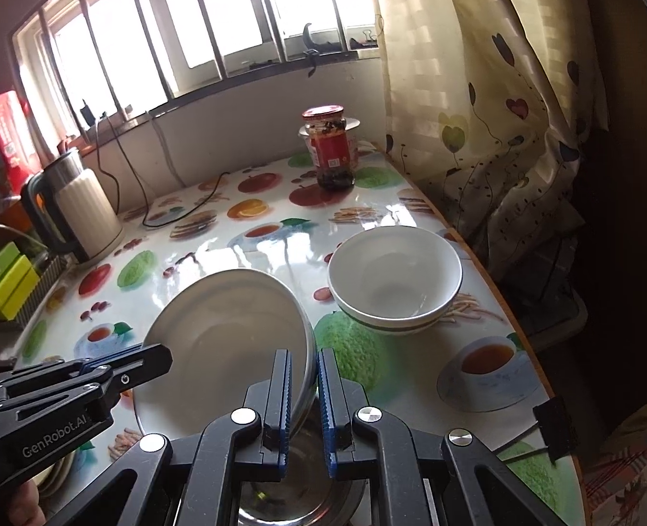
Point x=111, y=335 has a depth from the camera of 31 cm.
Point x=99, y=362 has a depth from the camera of 13 cm.
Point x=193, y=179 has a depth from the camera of 67 cm.
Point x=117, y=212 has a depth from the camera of 65 cm.
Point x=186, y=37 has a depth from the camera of 51 cm.
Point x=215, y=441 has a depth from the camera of 6 cm.
